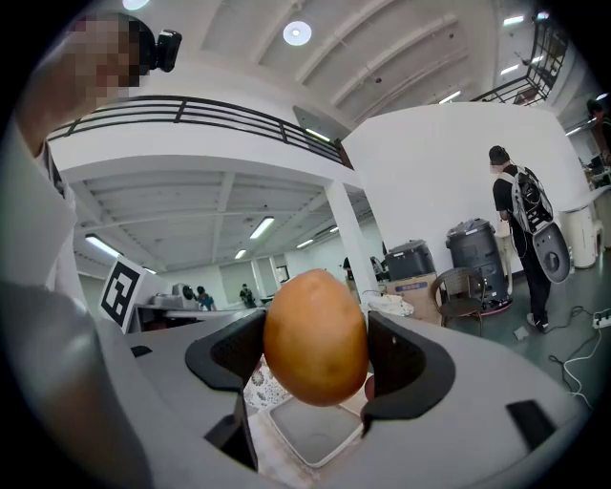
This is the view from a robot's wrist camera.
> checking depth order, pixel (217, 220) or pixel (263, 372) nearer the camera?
pixel (263, 372)
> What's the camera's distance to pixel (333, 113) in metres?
around 3.51m
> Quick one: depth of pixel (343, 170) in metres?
around 2.34m
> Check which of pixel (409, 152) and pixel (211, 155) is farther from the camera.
pixel (409, 152)
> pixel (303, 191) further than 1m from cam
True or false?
true
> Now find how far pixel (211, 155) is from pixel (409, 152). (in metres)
around 2.73m
